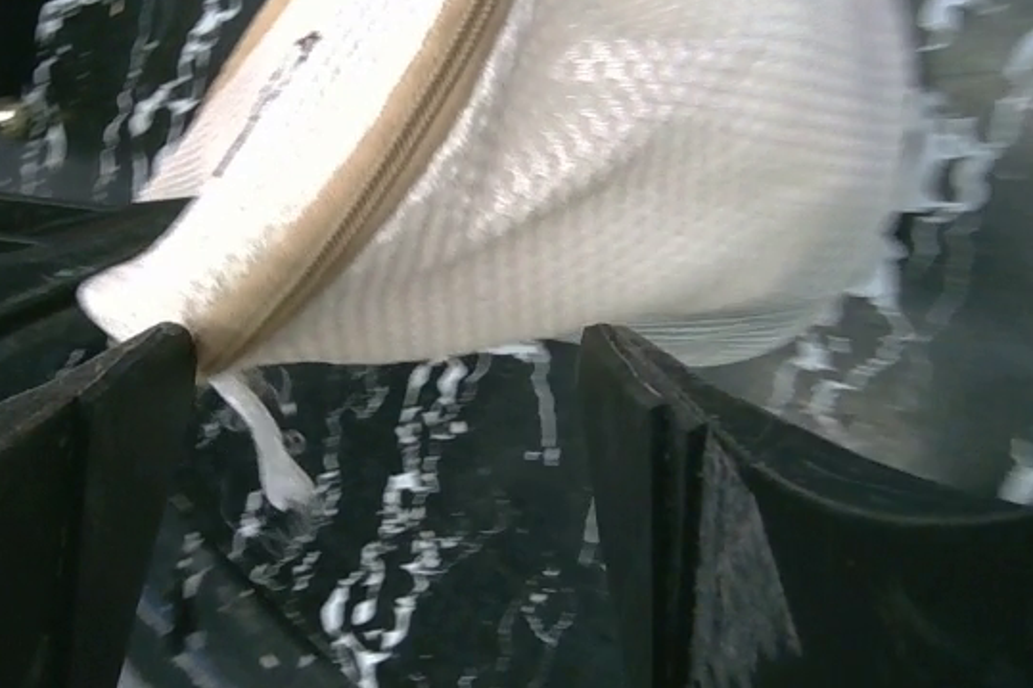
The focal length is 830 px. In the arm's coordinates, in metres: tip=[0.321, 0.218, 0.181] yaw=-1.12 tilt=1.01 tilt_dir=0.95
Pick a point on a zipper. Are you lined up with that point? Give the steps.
Zipper: at (430, 106)
Going straight down, the gripper lands at: (431, 330)
Gap right in the picture ≈ 0.014 m
Gap up in the picture ≈ 0.040 m
Picture right, in the arm's axes = (cos(yaw), sin(yaw)) = (cos(-1.12), sin(-1.12)) = (0.436, -0.900)
Picture up, in the arm's axes = (-sin(yaw), cos(yaw)) = (0.900, 0.436)
Move = gap right × picture right + gap up × picture up = 0.014 × (0.436, -0.900) + 0.040 × (0.900, 0.436) = (0.042, 0.005) m
Target = tip + move = (0.321, 0.218) + (0.042, 0.005) = (0.363, 0.223) m
Distance to move = √(0.042² + 0.005²) = 0.042 m
Lined up (within 0.02 m)? 0.042 ≥ 0.02, so no
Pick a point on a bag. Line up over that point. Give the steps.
Bag: at (549, 131)
Going straight down, the gripper lands at: (431, 330)
Gap right in the picture ≈ 0.025 m
Gap up in the picture ≈ 0.037 m
Picture right, in the arm's axes = (cos(yaw), sin(yaw)) = (cos(-1.12), sin(-1.12)) = (0.436, -0.900)
Picture up, in the arm's axes = (-sin(yaw), cos(yaw)) = (0.900, 0.436)
Move = gap right × picture right + gap up × picture up = 0.025 × (0.436, -0.900) + 0.037 × (0.900, 0.436) = (0.044, -0.006) m
Target = tip + move = (0.321, 0.218) + (0.044, -0.006) = (0.365, 0.212) m
Distance to move = √(0.044² + (-0.006)²) = 0.044 m
Already lined up (within 0.02 m)? 0.044 ≥ 0.02, so no
